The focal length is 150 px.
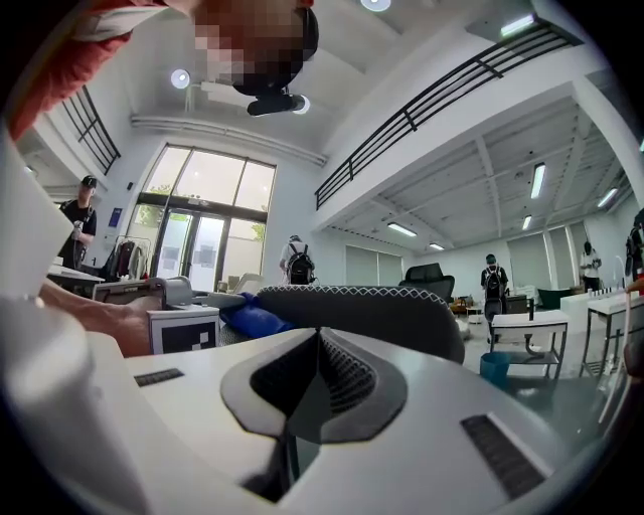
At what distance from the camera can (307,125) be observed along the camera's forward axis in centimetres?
347.2

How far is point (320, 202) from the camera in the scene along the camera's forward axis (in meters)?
4.118

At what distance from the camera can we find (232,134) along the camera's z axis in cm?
305.8

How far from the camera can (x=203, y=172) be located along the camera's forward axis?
3151 millimetres

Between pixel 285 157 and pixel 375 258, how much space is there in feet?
14.620

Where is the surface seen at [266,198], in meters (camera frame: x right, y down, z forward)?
(-1.560, -1.578, 3.877)

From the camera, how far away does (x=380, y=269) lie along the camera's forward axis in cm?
533.3

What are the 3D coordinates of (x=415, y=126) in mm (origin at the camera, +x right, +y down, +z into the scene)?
(1370, -1937, 1639)

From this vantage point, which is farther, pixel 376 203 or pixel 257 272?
pixel 257 272

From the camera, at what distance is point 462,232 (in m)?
3.959

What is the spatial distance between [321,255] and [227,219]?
2594 mm

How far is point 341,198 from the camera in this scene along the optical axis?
293.1 cm

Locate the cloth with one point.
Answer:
(252, 320)

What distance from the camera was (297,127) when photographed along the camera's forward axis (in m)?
3.525

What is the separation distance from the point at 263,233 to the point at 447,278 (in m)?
3.812

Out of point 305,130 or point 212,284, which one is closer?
point 212,284

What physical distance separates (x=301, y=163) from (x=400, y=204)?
3.196 meters

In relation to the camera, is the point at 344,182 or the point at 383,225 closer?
the point at 344,182
